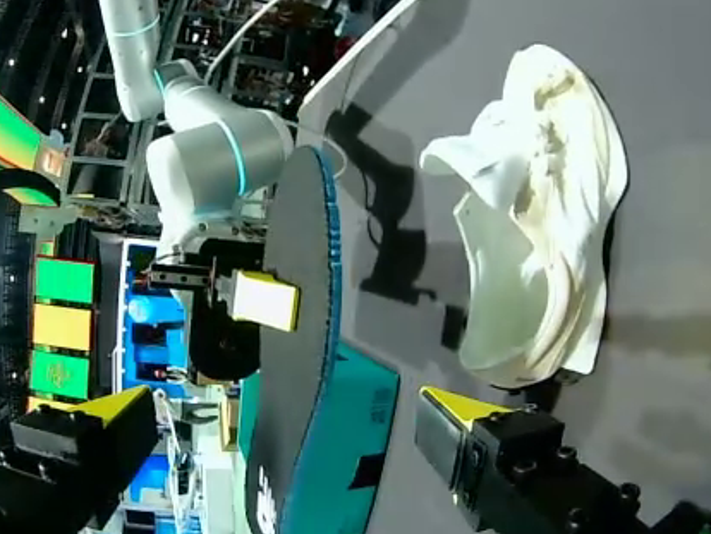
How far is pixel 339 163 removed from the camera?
73.9 cm

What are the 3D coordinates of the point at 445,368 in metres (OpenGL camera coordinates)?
(0.110, -0.119, -0.413)

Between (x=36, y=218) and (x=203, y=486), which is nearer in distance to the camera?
(x=203, y=486)

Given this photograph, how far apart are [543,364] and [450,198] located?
0.830 feet

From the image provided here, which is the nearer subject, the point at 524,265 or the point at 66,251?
the point at 524,265

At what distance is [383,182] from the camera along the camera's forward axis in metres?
0.577

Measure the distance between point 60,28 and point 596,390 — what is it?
27.188ft

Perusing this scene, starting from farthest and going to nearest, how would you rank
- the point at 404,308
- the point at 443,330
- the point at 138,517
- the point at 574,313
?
the point at 138,517
the point at 404,308
the point at 443,330
the point at 574,313

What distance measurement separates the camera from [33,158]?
4356 millimetres

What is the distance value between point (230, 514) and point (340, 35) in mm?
6369

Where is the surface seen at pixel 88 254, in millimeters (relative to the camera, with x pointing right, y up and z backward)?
(-5394, 231, -5951)

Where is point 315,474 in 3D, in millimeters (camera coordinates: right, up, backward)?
(-45, -282, -434)

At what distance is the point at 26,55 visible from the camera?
134.94 inches

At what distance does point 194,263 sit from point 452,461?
0.207m

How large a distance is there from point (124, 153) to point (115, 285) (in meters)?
5.660

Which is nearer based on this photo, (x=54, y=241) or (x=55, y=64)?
(x=55, y=64)

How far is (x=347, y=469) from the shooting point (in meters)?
0.457

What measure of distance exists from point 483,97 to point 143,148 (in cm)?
222.1

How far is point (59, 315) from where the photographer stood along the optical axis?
5614mm

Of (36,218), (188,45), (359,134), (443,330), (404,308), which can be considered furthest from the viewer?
(36,218)

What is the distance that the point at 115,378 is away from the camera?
6080mm

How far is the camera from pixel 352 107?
0.698 metres

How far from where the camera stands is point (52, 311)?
5.529 m
